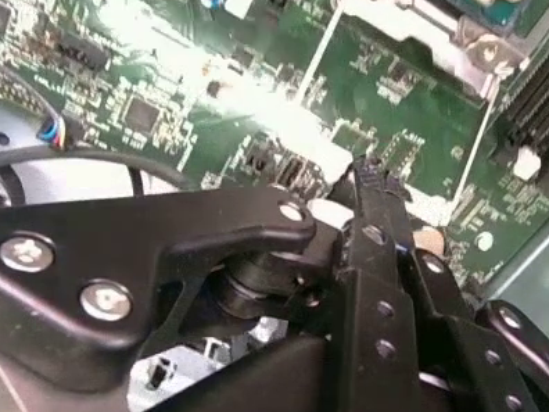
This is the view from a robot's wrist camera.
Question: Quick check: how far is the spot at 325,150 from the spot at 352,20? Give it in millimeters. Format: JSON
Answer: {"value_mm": 50}

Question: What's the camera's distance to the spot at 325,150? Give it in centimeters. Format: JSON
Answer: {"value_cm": 21.5}

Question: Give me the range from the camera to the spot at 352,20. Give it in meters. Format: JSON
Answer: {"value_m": 0.190}

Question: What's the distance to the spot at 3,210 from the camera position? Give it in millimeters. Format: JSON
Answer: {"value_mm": 77}

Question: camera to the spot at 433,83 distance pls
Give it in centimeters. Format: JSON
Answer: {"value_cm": 19.8}

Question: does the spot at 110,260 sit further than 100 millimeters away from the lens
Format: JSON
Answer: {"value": false}

